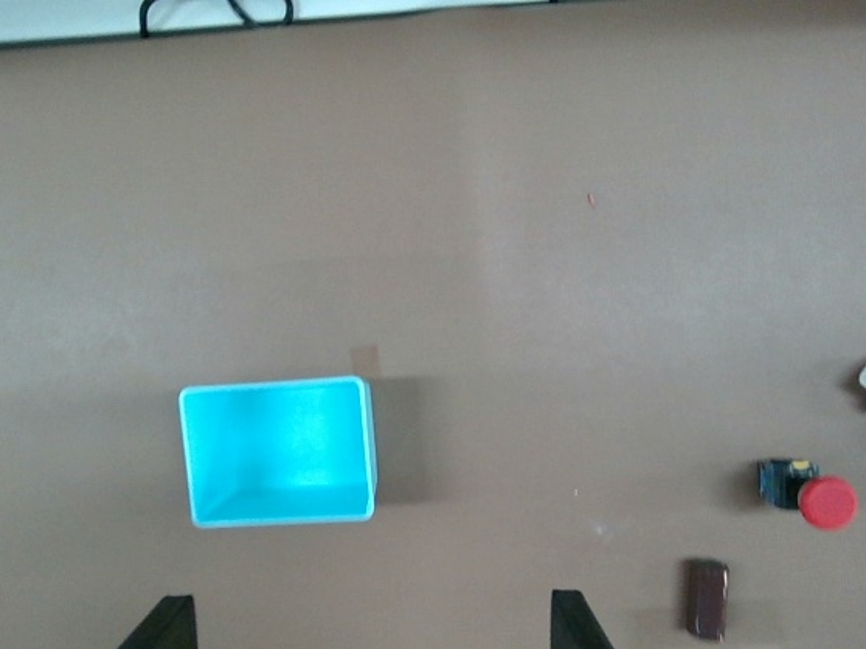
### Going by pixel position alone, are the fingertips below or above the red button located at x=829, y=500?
below

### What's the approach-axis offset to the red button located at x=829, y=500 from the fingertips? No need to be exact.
10 in

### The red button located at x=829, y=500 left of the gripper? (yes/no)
no

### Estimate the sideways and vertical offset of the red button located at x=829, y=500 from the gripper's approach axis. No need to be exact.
right: 12 in, down: 2 in

